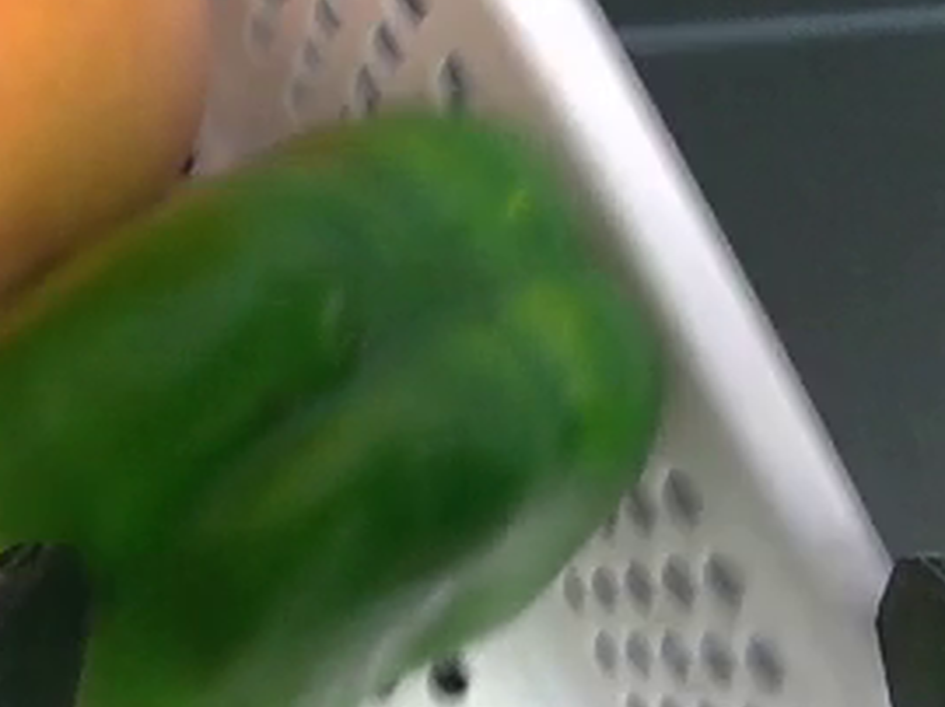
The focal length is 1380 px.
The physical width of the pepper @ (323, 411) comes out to 2.7 inches.
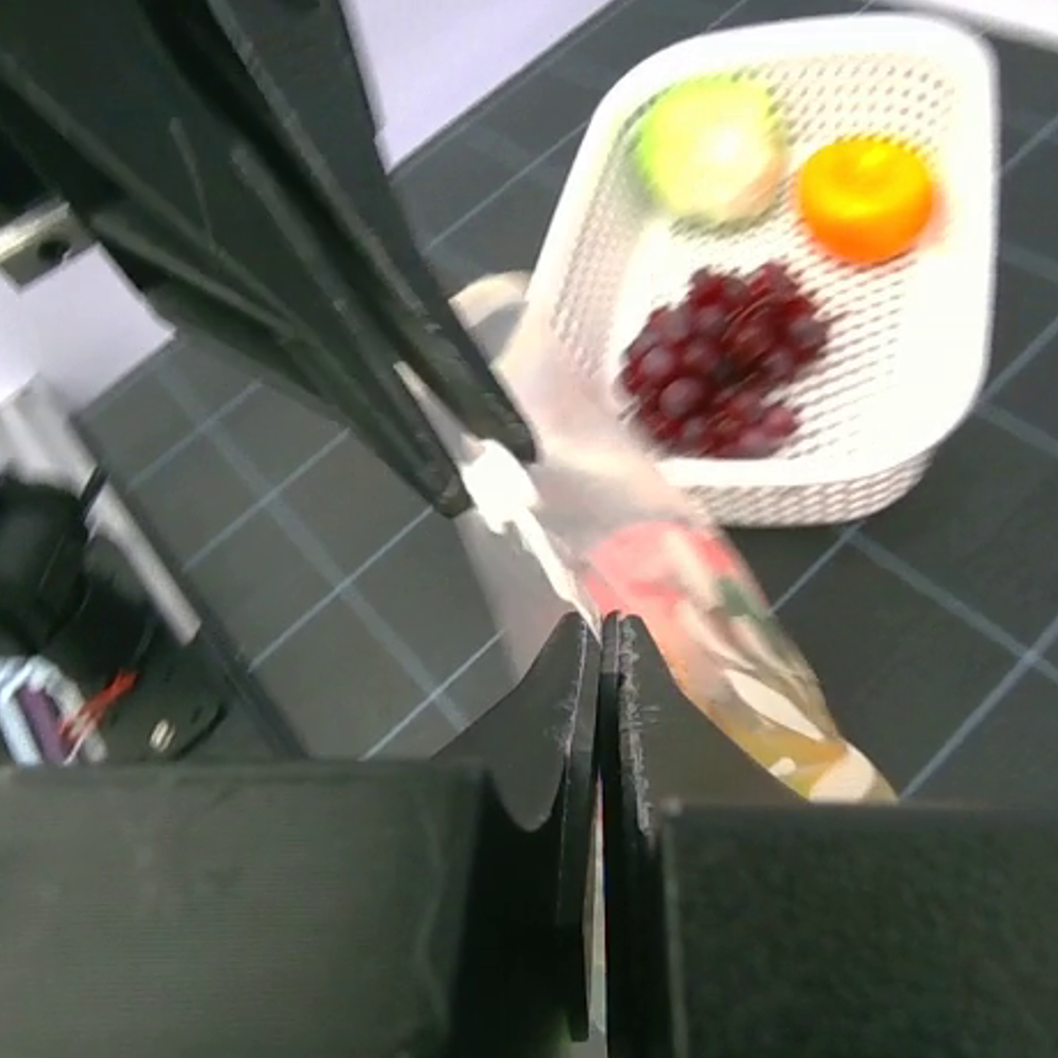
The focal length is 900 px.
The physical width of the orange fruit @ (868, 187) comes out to 3.1 inches.
